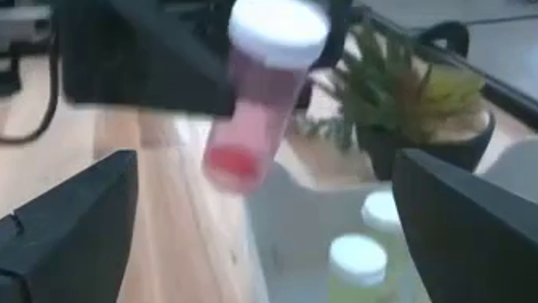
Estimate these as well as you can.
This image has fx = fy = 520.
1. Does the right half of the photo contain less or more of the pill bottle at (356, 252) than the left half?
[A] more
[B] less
[A] more
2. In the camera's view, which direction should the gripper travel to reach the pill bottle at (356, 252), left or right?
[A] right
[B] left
[A] right
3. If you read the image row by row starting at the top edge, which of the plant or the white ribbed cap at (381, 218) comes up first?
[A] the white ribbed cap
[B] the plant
[B] the plant
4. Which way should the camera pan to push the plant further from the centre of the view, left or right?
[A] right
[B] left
[B] left
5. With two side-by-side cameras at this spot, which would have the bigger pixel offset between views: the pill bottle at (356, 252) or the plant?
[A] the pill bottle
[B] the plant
[A] the pill bottle
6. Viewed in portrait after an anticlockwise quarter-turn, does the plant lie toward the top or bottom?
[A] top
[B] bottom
[A] top
